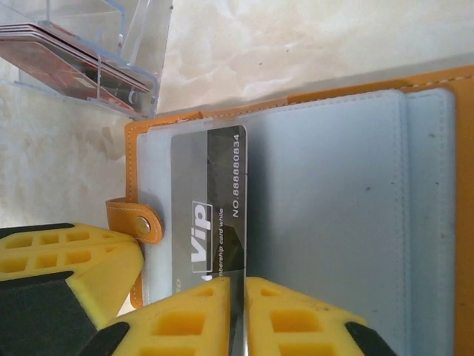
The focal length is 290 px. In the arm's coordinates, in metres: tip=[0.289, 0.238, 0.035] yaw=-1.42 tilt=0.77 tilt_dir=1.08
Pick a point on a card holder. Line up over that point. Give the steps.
Card holder: at (456, 79)
Going straight down, the gripper lands at: (278, 270)
Error right in the image ≈ 0.055 m
Error up in the image ≈ 0.061 m
Image right, in the arm's axes = (cos(yaw), sin(yaw)) = (cos(-1.42), sin(-1.42)) = (0.150, -0.989)
Image up, in the arm's axes = (-sin(yaw), cos(yaw)) = (0.989, 0.150)
Move = error right × image right + error up × image up = 0.055 × (0.150, -0.989) + 0.061 × (0.989, 0.150) = (0.069, -0.045) m
Goal = tip + move = (0.289, 0.238) + (0.069, -0.045) = (0.358, 0.193) m
Length of the move = √(0.069² + (-0.045)²) = 0.082 m
Lined up before moving (within 0.02 m)? 0.082 ≥ 0.02, so no
